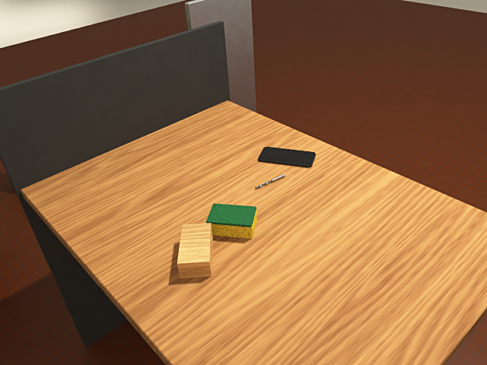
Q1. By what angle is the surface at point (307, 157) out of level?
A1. 0°

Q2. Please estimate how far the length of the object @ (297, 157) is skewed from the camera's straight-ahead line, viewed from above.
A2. 70°

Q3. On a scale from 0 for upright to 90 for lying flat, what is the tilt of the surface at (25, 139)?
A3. 0°

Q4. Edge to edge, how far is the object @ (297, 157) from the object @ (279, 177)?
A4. 5 cm

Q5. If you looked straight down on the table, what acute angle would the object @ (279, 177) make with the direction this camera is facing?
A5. 59°

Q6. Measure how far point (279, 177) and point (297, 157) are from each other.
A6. 10 cm

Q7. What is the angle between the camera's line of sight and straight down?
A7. 55°

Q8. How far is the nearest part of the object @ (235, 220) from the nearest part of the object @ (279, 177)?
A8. 11 cm

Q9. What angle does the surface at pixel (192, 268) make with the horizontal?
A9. 90°

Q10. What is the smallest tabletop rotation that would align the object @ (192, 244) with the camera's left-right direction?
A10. 88°

